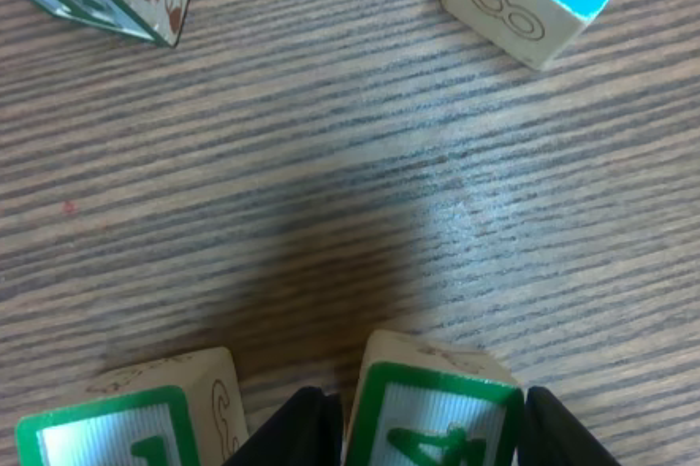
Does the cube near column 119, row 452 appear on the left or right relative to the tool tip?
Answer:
It's left for the cube near column 119, row 452.
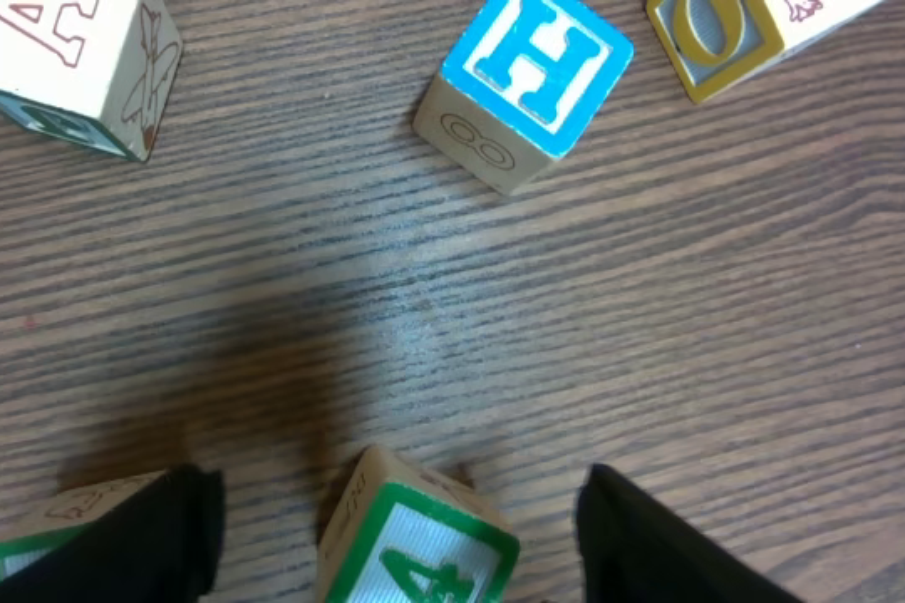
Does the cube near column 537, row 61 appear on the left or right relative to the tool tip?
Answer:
It's right for the cube near column 537, row 61.
